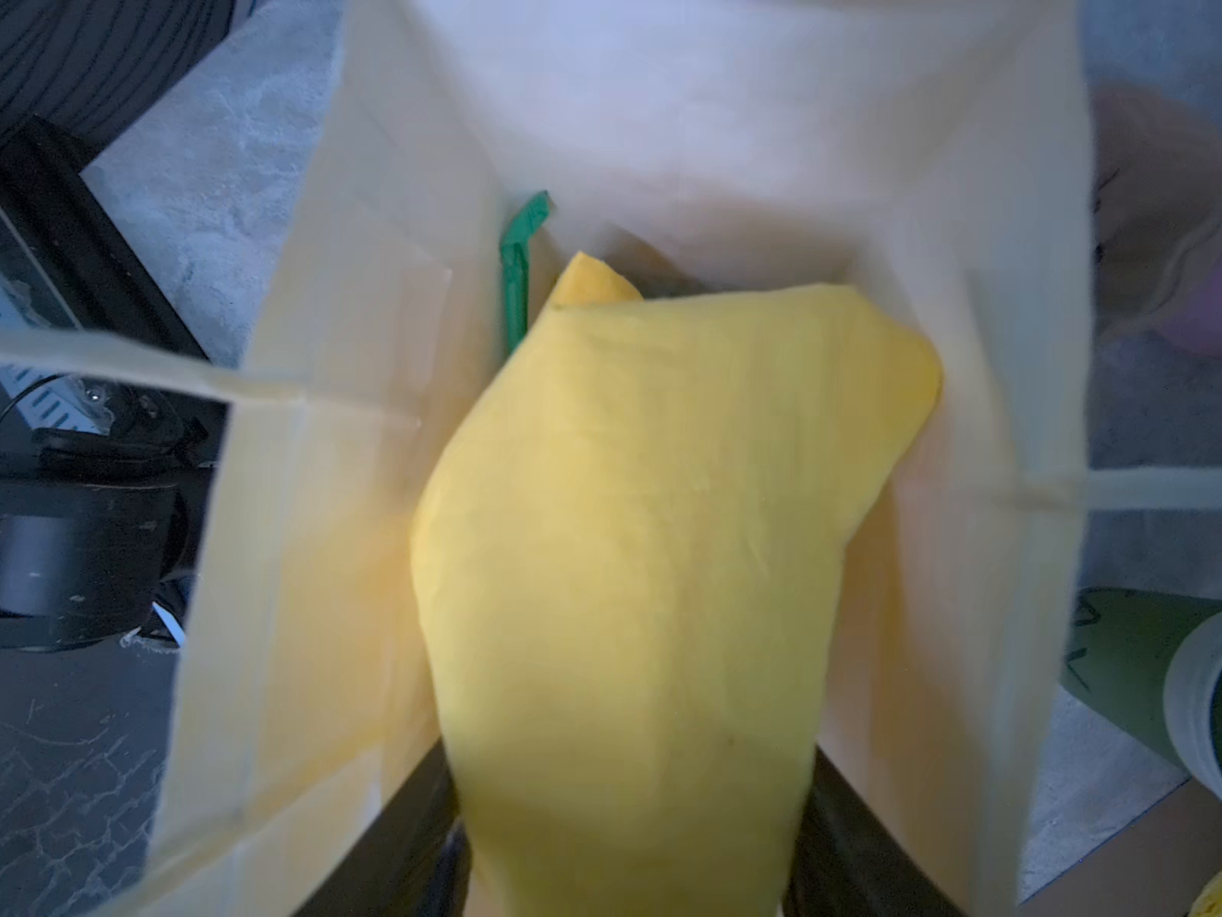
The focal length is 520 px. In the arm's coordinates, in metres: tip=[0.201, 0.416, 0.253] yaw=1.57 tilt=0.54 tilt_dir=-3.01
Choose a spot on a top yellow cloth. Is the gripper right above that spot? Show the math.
Top yellow cloth: pixel (678, 447)
Spot straight below the gripper: (644, 563)
Error right in the image ≈ 0.012 m
Error up in the image ≈ 0.050 m
Image right, in the arm's axes = (cos(yaw), sin(yaw)) = (cos(1.57), sin(1.57)) = (0.001, 1.000)
Image up, in the arm's axes = (-sin(yaw), cos(yaw)) = (-1.000, 0.001)
Move = error right · image right + error up · image up = 0.012 · (0.001, 1.000) + 0.050 · (-1.000, 0.001) = (-0.050, 0.012) m
New position = tip + move = (0.201, 0.416) + (-0.050, 0.012) = (0.151, 0.428) m
Distance to move = √((-0.050)² + 0.012²) = 0.051 m
Lined up (within 0.02 m)? 0.051 ≥ 0.02, so no
